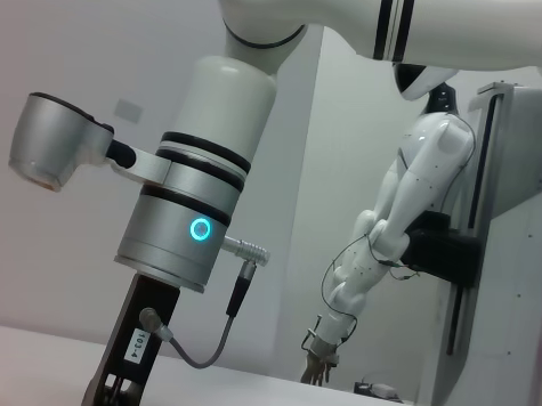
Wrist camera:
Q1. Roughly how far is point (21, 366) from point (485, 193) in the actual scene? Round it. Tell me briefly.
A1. I'd say 1.6 m.

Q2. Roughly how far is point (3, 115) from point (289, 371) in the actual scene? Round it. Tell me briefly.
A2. I'd say 1.9 m.

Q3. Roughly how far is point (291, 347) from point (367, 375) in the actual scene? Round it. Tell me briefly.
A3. I'd say 0.3 m.

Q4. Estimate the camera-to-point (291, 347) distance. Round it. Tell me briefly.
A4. I'd say 2.5 m.

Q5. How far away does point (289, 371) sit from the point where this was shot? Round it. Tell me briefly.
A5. Around 2.5 m.

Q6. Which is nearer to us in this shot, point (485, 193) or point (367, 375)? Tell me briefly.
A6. Point (485, 193) is in front.

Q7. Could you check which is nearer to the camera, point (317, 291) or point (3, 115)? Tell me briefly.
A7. The closer one is point (3, 115).

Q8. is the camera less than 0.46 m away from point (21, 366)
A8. No

